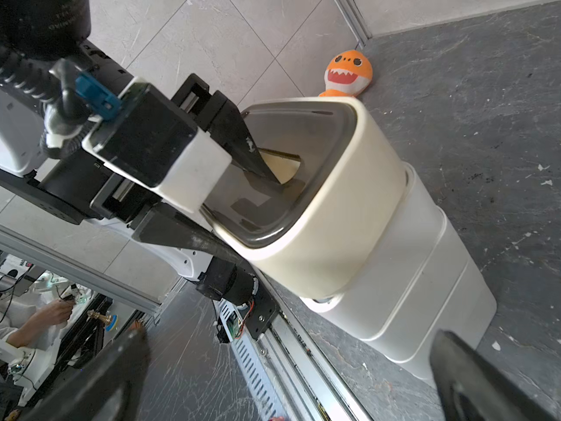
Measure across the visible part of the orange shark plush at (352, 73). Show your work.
Physical size ≈ 12.0 cm
Edges: (324, 73), (372, 73)
Apparent size = 372 - 324 = 48 px
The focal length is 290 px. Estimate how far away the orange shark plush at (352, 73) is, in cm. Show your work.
Distance = focal length · physical size / apparent size = 290 · 12.0 / 48 = 72.5 cm
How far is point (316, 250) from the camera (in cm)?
16.5
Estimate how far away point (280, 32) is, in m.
0.842
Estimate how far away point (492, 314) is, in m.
0.328
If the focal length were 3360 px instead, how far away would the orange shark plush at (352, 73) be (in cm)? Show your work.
Distance = focal length · physical size / apparent size = 3360 · 12.0 / 48 = 840.0 cm
